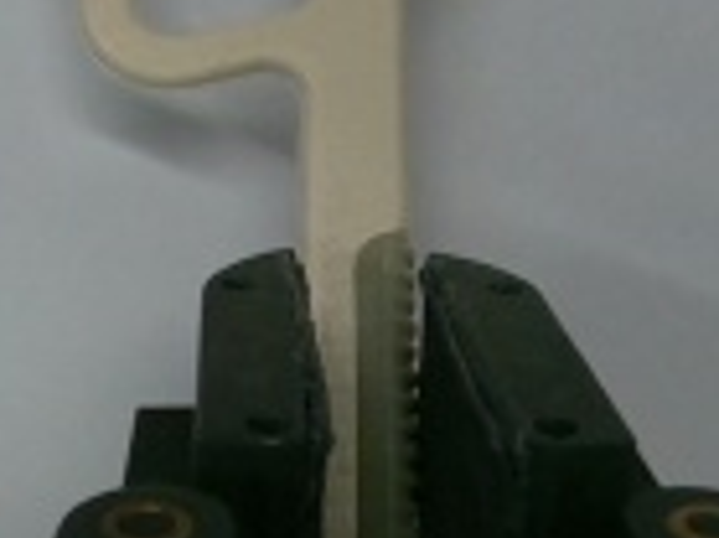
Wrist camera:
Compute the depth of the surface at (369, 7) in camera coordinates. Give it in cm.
11 centimetres
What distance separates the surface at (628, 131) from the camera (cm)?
13 centimetres
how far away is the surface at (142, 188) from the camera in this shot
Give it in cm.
13 centimetres
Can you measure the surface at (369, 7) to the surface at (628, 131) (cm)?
4 centimetres
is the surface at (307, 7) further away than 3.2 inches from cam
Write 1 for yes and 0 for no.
1
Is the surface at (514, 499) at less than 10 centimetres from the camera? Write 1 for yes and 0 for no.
1
